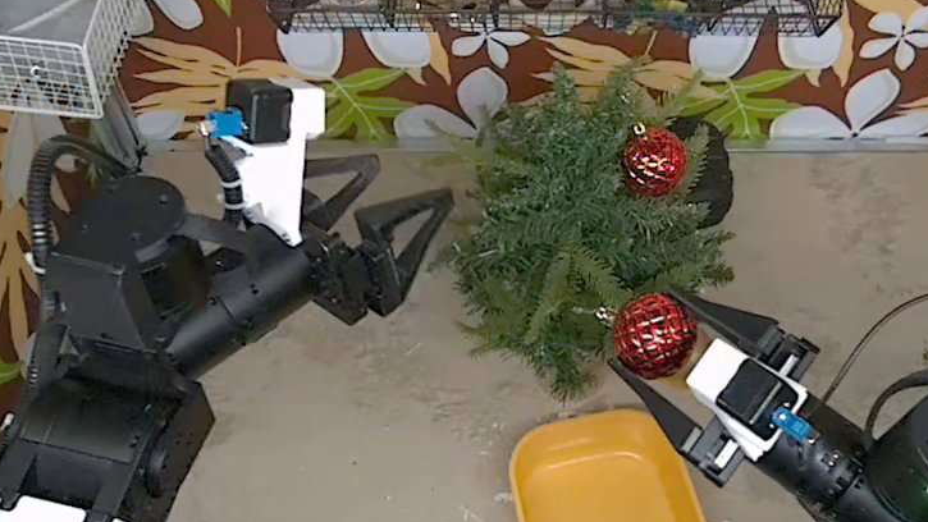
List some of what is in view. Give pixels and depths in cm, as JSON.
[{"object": "red faceted ball ornament", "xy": [654, 163], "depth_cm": 72.5}, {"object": "small green christmas tree", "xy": [588, 177], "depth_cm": 75.2}, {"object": "yellow plastic tray", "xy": [593, 495], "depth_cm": 91.6}, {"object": "black tree pot", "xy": [716, 170], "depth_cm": 113.6}]
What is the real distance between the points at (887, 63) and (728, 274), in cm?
51.9
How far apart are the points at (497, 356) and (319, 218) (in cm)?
28.8
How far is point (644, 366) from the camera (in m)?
0.586
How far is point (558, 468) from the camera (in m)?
0.940
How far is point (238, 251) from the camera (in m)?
0.537
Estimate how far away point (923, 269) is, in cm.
111.2
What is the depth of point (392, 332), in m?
1.052
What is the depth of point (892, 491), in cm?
50.0
